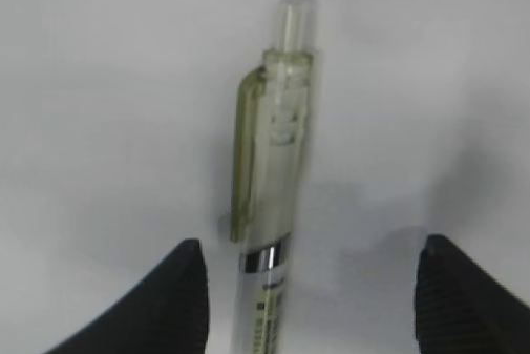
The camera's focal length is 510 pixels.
- What is the lateral distance, with direction, from the gripper tips to the pen at <270, 228>? Give it in cm. A rough figure will do. Say it as you would aloud.
- one centimetre left
- What's the depth to the pen at <270, 228>? Give it in cm. A rough figure will do. Say it as you would aloud.
- twelve centimetres
